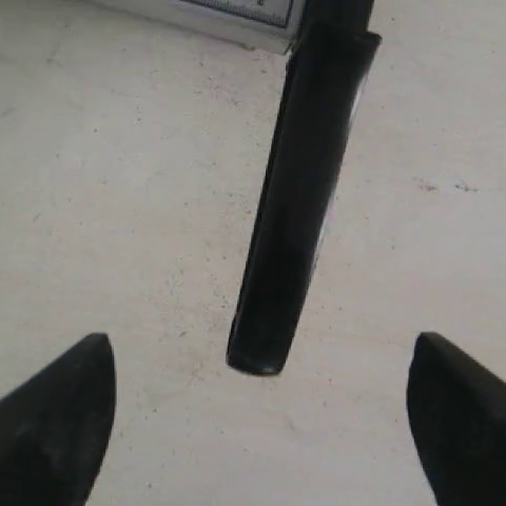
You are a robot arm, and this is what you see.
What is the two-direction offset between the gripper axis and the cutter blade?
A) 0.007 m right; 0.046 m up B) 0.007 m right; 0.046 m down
A
